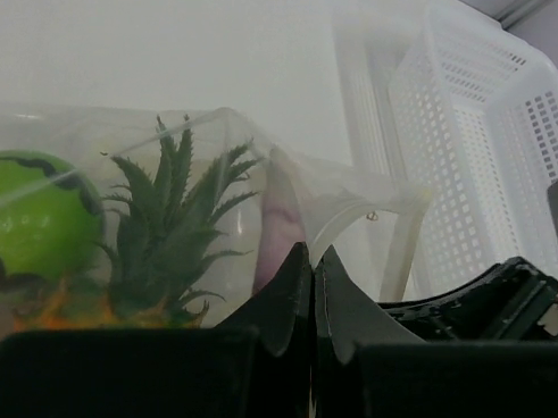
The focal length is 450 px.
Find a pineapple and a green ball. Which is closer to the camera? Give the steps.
Pineapple: at (159, 256), depth ≈ 32.0 cm
Green ball: at (5, 193), depth ≈ 27.0 cm
Comparison: 27.0 < 32.0
Closer: green ball
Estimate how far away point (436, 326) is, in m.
0.16
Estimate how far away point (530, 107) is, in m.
0.60
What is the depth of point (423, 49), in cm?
45.0
